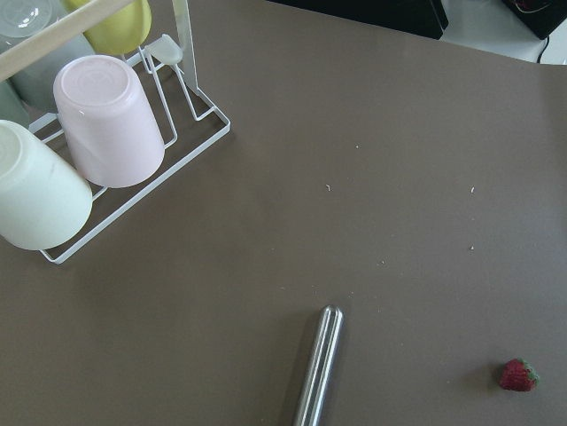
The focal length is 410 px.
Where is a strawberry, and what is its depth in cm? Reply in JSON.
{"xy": [518, 377], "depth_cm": 41.3}
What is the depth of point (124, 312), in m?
0.40
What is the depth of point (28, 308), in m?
0.39
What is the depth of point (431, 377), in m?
0.42
